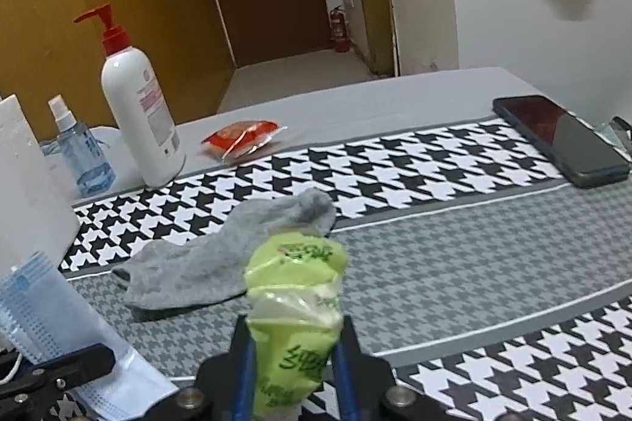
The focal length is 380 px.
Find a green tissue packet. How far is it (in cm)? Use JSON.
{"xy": [294, 322], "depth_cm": 11.1}
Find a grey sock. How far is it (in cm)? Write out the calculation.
Pixel: (199, 272)
Edges: (125, 299), (334, 208)
Apparent span = √((334 - 125)² + (299 - 208)²) = 228 px
True span ≈ 16.1 cm
Depth = focal length × true span / apparent span = 380 × 16.1 / 228 = 26.8 cm
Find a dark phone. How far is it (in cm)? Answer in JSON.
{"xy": [590, 162], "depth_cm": 24.4}
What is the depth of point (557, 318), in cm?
17.0
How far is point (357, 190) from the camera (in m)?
0.299
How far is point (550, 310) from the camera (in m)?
0.175
